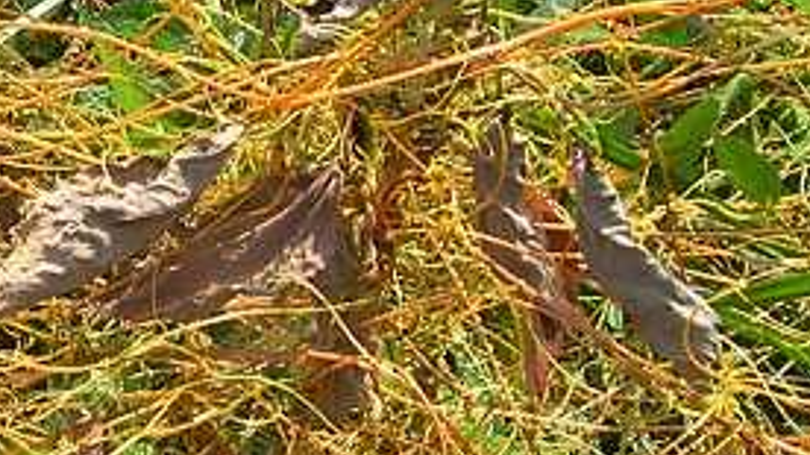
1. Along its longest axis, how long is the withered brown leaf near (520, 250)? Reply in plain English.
Based on the photo, the length of the withered brown leaf near (520, 250) is estimated at 0.3 ft.
